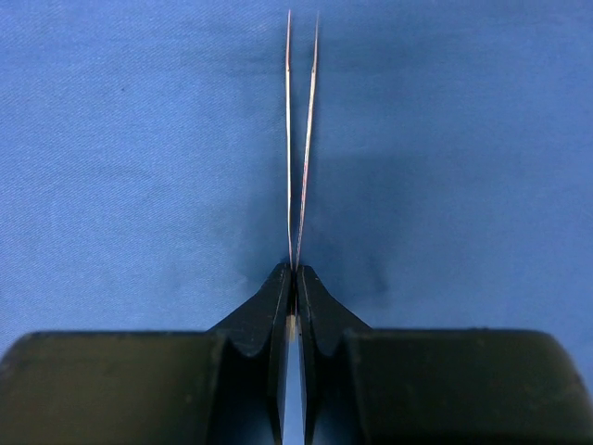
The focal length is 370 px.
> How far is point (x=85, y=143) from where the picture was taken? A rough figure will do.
122mm
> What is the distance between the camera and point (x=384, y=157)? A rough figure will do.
128mm
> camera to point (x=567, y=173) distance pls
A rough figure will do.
135mm
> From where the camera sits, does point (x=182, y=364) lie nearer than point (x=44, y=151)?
Yes
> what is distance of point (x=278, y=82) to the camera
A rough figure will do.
117mm
